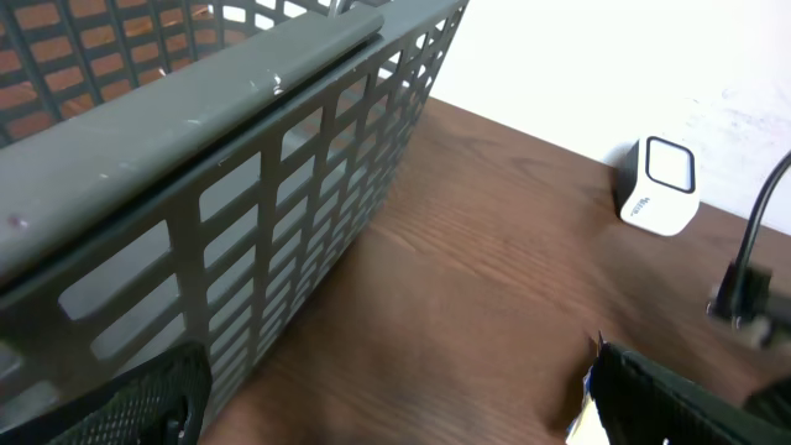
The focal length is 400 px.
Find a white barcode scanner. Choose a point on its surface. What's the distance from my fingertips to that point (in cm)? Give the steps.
Where the fingertips would meet: at (394, 364), depth ≈ 9.5 cm
White barcode scanner: at (658, 190), depth ≈ 51.9 cm
Ahead = object depth - fingertip depth = 51.9 - 9.5 = 42.4 cm
Right of the fingertips ≈ 33.9 cm
Down from the fingertips ≈ -7.5 cm
Distance = √(ahead² + right² + down²) = √(42.4² + 33.9² + (-7.5)²) = 54.8 cm
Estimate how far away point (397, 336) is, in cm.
35.4
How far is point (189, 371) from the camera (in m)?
0.087
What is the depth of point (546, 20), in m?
0.556
